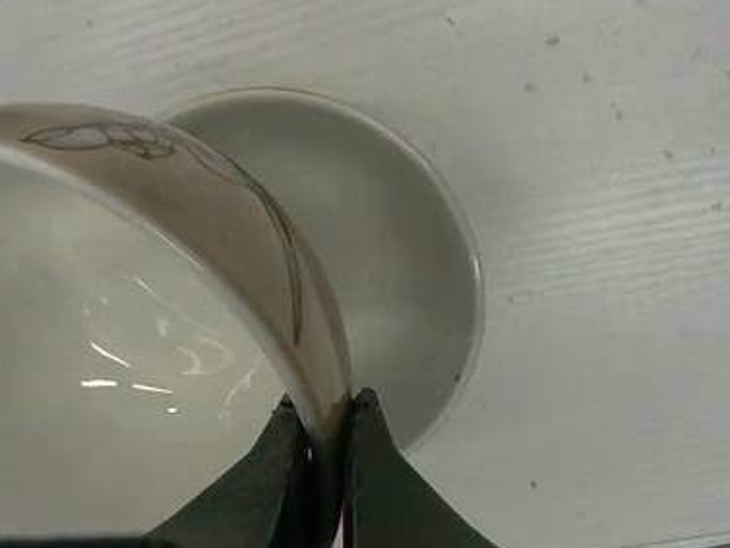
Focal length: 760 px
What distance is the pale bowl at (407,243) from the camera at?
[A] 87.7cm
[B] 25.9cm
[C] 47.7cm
B
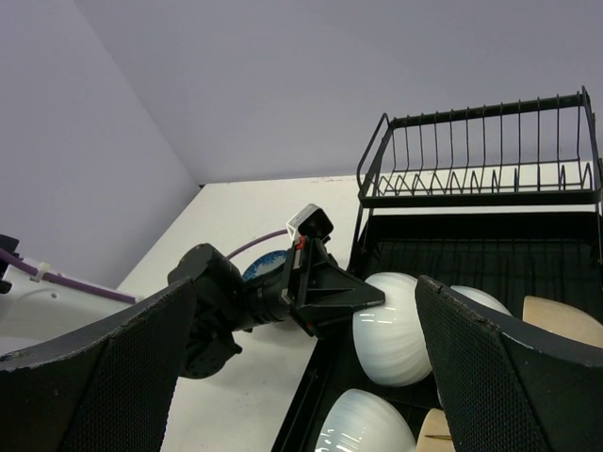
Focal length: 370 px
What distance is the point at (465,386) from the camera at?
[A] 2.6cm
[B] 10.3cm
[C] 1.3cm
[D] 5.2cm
B
